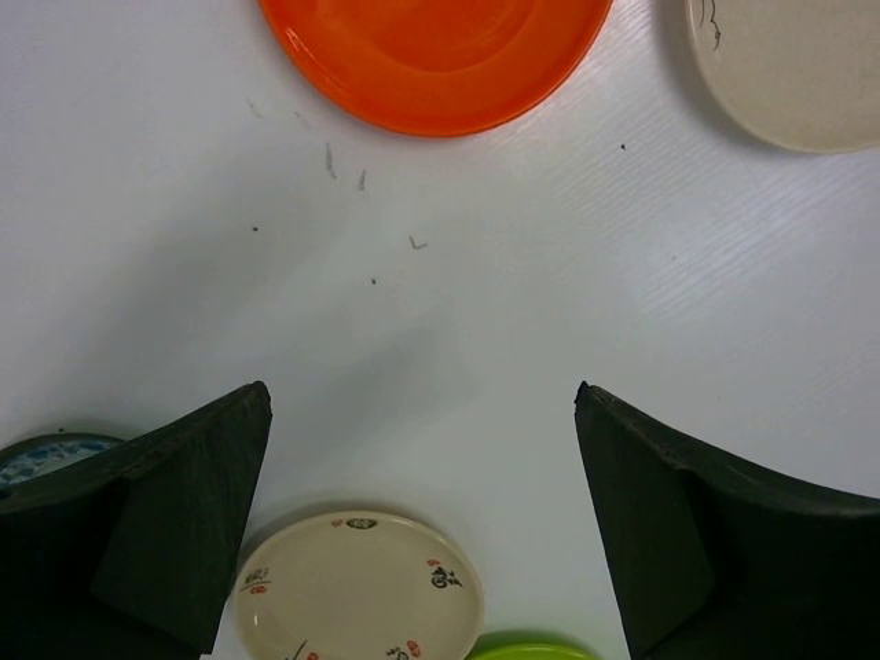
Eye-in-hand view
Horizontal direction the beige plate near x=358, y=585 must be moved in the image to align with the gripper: right.
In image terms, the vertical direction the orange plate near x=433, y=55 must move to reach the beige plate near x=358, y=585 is down.
